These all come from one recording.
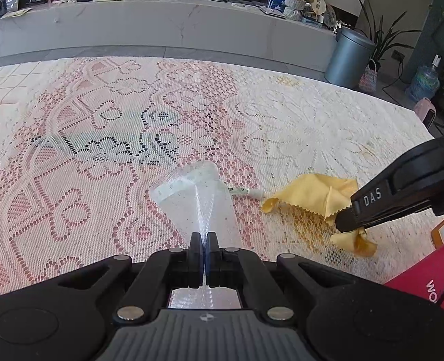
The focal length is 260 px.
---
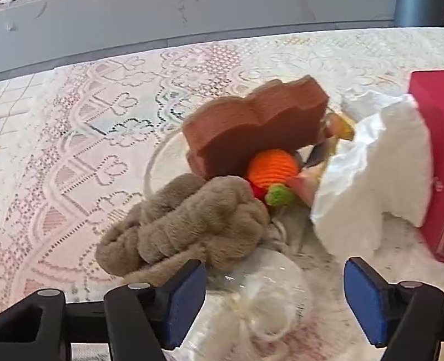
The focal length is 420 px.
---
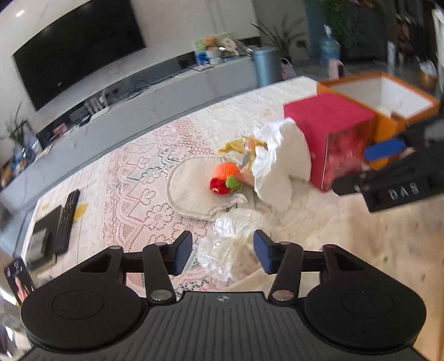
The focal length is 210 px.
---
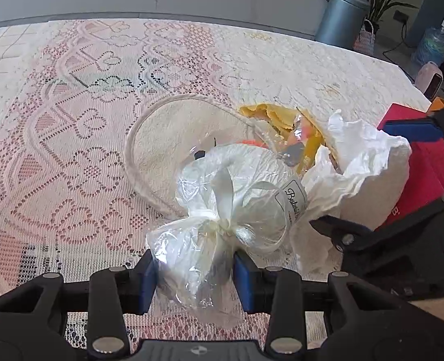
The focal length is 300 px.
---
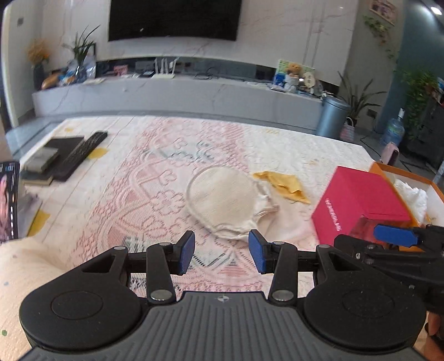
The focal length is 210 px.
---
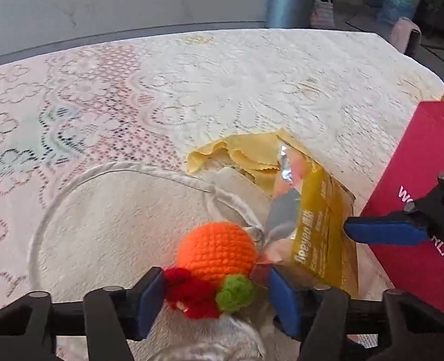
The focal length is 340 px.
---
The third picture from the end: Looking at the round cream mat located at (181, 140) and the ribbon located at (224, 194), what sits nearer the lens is the ribbon.
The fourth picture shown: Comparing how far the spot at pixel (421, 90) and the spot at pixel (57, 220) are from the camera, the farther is the spot at pixel (421, 90).
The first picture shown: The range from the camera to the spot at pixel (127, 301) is 0.06 metres.
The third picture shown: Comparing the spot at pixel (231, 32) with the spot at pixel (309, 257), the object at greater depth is the spot at pixel (231, 32).
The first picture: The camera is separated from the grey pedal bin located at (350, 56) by 1.33 metres.
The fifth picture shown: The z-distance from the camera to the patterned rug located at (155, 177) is 0.40 metres.
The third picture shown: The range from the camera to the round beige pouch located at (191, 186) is 0.35 metres.
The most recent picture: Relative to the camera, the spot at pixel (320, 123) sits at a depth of 0.36 metres.
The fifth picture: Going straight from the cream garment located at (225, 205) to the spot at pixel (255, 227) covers 0.06 metres.
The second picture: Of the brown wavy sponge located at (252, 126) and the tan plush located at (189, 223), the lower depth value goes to the tan plush.
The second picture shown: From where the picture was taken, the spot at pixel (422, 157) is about 0.28 metres away.
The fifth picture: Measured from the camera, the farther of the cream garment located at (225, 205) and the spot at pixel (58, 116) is the spot at pixel (58, 116).
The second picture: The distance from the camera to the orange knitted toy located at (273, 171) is 0.32 metres.
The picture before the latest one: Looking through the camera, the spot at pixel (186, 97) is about 1.65 metres away.
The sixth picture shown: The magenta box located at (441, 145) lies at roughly 0.17 metres from the camera.
